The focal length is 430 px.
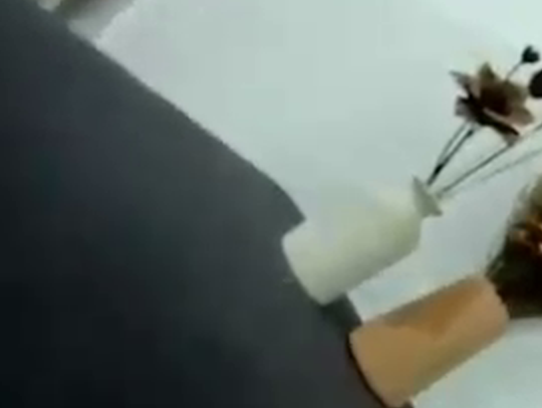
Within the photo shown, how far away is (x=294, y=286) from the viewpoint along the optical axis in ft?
1.096

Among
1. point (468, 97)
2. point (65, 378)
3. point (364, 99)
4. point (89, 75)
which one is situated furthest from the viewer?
point (364, 99)

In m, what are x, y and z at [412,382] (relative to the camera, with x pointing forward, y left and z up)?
(0.333, -0.121, -0.157)

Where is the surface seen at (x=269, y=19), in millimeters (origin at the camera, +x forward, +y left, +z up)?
(663, 20, 307)

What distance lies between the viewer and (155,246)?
185 millimetres

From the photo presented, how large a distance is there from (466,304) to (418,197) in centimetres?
10.5

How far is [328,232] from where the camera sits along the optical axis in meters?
0.364

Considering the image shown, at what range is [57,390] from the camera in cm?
9.2

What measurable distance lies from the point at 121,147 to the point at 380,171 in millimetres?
393

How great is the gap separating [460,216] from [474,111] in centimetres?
23.5

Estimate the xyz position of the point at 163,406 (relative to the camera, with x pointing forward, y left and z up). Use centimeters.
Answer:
(12.3, 3.8, -6.2)

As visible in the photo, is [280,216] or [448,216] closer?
[280,216]

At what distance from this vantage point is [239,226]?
1.005 ft

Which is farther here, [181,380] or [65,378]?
[181,380]

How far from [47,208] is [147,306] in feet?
0.174

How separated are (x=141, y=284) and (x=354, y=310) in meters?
0.383

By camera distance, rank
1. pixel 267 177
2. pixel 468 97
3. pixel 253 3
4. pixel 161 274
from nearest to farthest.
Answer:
1. pixel 161 274
2. pixel 468 97
3. pixel 267 177
4. pixel 253 3

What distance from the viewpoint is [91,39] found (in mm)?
841

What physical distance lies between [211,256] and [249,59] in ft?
1.628

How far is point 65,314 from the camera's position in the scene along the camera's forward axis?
112mm

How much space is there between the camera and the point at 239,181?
37.2 centimetres

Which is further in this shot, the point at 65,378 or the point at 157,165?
the point at 157,165

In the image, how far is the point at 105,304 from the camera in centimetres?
13.2
